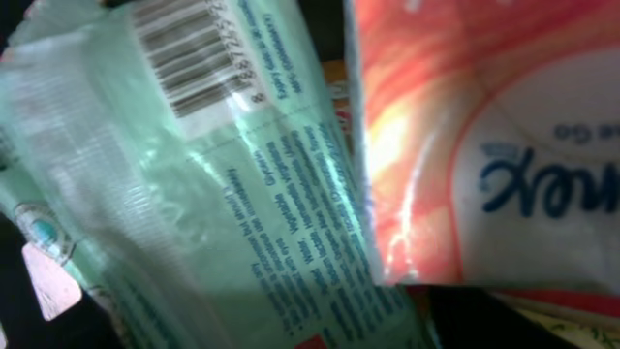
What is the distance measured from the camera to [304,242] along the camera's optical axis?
58 millimetres

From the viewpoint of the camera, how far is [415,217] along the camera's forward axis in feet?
0.197

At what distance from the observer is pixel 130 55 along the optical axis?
5.6 cm

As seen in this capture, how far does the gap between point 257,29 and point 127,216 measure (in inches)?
1.58

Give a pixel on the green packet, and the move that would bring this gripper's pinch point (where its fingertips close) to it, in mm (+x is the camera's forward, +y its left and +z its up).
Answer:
(195, 195), offset (-39, 20, 30)

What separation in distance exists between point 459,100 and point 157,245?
0.060m

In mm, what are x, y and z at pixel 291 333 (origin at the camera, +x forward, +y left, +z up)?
(59, 4, -30)

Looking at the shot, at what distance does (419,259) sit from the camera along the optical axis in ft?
0.199

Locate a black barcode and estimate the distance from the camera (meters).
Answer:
(185, 58), 0.055 meters

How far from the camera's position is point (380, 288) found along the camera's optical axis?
0.062 meters

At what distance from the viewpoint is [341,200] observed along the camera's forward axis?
0.191 feet

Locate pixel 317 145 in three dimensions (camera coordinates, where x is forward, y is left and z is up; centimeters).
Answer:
(5.7, -0.1, 0.5)

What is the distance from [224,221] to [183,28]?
0.115 feet

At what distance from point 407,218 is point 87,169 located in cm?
6.0

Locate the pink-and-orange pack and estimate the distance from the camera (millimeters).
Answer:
(465,97), 56 millimeters

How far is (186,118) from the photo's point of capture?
0.055 meters

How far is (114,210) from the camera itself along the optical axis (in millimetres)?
56
